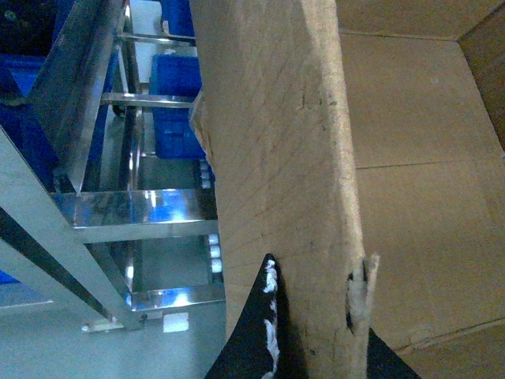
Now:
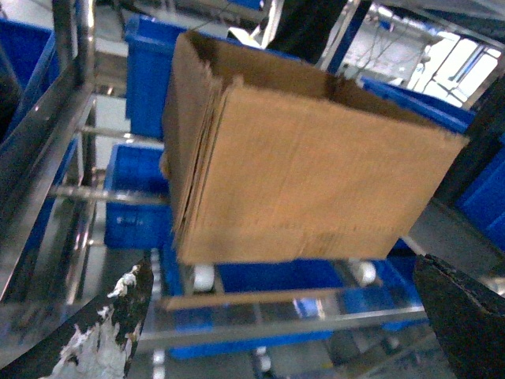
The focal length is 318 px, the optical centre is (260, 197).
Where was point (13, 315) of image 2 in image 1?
[93, 200]
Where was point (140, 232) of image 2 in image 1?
[187, 143]
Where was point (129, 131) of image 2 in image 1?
[166, 35]
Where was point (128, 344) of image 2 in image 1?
on the gripper
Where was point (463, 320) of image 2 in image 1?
on the gripper
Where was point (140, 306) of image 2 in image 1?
on the gripper
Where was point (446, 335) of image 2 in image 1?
on the gripper
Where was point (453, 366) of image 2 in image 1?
on the gripper
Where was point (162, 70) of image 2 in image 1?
out of view
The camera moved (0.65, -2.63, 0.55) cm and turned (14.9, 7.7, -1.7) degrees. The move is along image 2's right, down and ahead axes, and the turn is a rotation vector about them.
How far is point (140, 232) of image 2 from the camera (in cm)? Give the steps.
Match in image 1: (187, 143)
Lens distortion: small
Corrected for the turn = (187, 143) rotated by (-14.9, -7.7, 1.7) degrees = (142, 223)
Disparity in y = 223 - 232 = -9 px, too small to triangulate
Depth ≈ 103.1 cm
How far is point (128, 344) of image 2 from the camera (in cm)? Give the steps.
Match in image 1: it moves with the camera, so can't triangulate
Depth ≈ 8.1 cm
